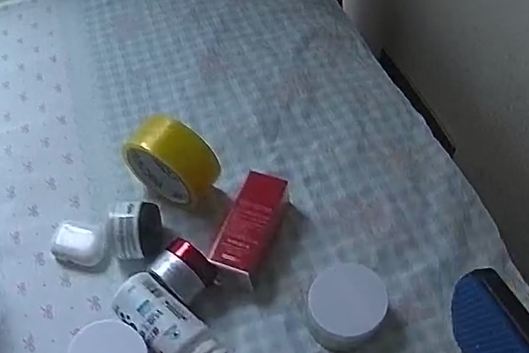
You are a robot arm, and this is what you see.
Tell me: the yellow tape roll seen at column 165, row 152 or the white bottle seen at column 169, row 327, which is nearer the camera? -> The white bottle.
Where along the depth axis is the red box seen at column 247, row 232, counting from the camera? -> 48.9 centimetres.
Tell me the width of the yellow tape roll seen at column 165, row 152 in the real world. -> 9.0 centimetres.
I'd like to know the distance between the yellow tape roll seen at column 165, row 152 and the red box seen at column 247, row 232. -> 10.6 centimetres.
